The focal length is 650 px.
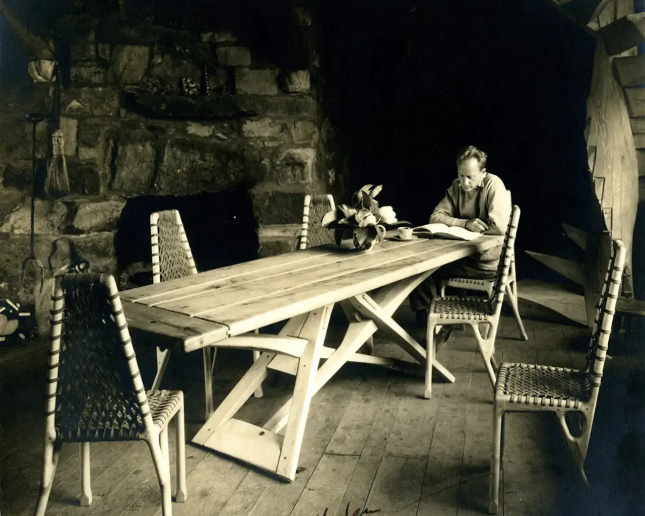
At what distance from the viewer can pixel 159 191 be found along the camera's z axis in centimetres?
435

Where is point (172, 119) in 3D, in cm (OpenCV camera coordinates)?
(-98, -90, 427)

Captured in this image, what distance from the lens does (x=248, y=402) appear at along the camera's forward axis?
3.23 m

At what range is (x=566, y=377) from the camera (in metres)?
2.40

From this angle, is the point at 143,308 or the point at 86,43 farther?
the point at 86,43

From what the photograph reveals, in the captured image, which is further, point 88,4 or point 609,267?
point 88,4

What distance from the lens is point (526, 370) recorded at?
2490mm

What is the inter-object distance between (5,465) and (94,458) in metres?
0.34

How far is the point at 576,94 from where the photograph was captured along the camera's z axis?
5168 mm

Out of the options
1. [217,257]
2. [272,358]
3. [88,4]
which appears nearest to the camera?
[272,358]

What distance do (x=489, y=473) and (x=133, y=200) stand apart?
10.4ft

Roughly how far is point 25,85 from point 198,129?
1.10 meters

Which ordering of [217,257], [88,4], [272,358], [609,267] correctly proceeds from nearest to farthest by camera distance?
[609,267] < [272,358] < [88,4] < [217,257]

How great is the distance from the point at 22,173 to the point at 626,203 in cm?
376

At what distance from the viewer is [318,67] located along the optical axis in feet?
15.2

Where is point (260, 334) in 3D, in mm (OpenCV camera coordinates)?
(-250, 308, 2621)

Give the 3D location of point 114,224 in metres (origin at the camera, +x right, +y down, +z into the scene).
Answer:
(-1.38, -0.22, 4.33)

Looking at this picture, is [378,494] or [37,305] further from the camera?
[37,305]

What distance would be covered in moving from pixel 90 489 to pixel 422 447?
131 centimetres

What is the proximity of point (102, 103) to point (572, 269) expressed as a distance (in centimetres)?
332

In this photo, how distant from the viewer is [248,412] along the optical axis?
3.12m

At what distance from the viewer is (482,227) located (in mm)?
3756

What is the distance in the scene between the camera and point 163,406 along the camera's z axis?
2.17 meters
